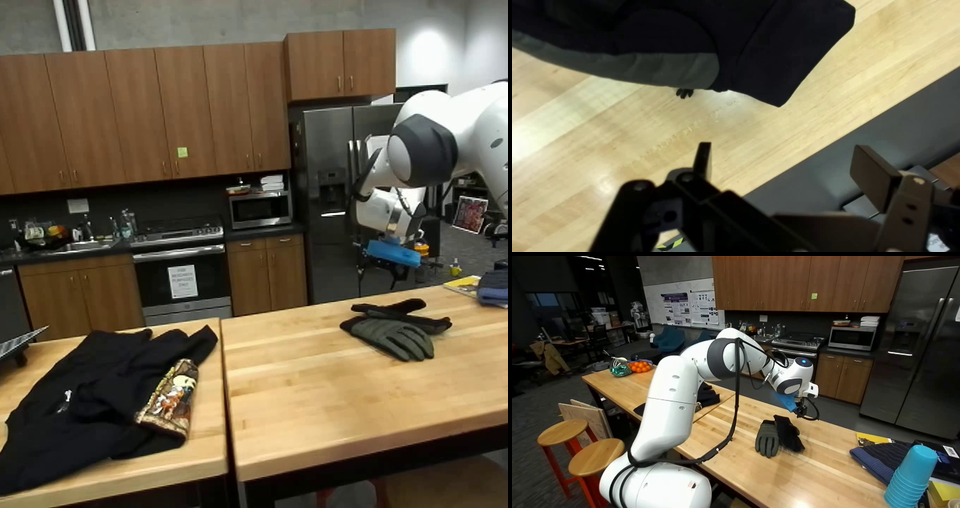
1. camera distance: the black cuff @ (792, 49) less than the wooden table @ (617, 140)?
yes
2. How far from the camera would you say the spot at (910, 204) is? Roughly is fine. Don't use digits.
nine centimetres
3. For the log: distance between the wooden table @ (617, 140) and the spot at (576, 35)? Roughly is fine. Don't use digits.
twelve centimetres
4. In terms of distance from the camera, does the spot at (578, 129) exceed the spot at (525, 237)?
no
